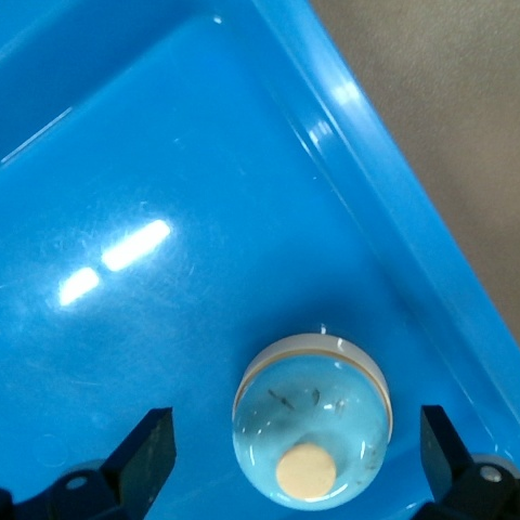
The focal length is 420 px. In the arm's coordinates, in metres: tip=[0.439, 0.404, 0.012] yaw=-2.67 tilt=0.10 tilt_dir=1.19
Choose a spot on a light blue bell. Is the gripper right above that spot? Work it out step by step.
Light blue bell: at (312, 424)
Spot straight below the gripper: (296, 414)
Error right in the picture: about 0.009 m
Error up in the picture: about 0.008 m (measured parallel to the ground, though from here the point appears below the landing spot)
Picture right, in the arm's axes = (cos(yaw), sin(yaw)) = (cos(-2.67), sin(-2.67)) = (-0.891, -0.454)
Picture up, in the arm's axes = (-sin(yaw), cos(yaw)) = (0.454, -0.891)
Move = error right * picture right + error up * picture up = 0.009 * (-0.891, -0.454) + 0.008 * (0.454, -0.891) = (-0.004, -0.011) m
New position = tip + move = (0.439, 0.404) + (-0.004, -0.011) = (0.435, 0.393) m
Length of the move = sqrt((-0.004)^2 + (-0.011)^2) = 0.012 m
Lined up (within 0.02 m)? 0.012 < 0.02, so yes
